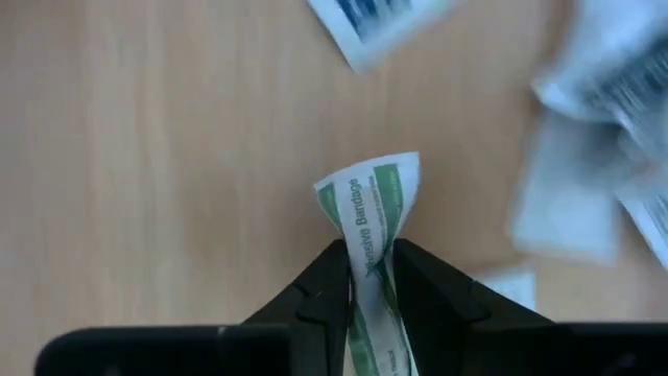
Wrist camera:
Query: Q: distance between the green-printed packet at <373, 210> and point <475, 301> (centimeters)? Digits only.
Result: 4.7
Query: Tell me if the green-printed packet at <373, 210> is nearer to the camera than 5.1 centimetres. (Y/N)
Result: N
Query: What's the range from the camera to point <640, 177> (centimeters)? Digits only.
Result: 10.7
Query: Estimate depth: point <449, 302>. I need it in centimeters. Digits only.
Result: 6.5
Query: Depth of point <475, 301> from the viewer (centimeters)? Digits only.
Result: 6.5
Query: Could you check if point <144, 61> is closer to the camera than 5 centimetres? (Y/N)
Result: N
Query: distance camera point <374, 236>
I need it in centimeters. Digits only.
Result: 10.8
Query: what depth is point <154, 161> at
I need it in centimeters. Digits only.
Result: 10.8
